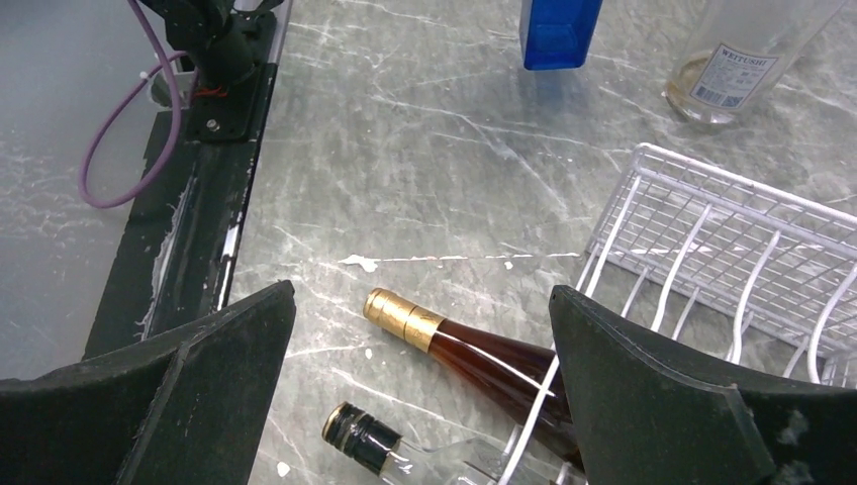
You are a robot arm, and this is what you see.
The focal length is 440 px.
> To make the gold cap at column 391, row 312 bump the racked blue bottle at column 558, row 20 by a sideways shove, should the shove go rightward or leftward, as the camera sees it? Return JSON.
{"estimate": "rightward"}
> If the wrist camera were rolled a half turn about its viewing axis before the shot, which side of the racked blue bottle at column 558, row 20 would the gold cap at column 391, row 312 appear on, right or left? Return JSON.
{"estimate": "right"}
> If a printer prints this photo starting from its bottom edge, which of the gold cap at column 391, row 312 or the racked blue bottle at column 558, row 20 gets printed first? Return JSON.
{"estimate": "the gold cap"}
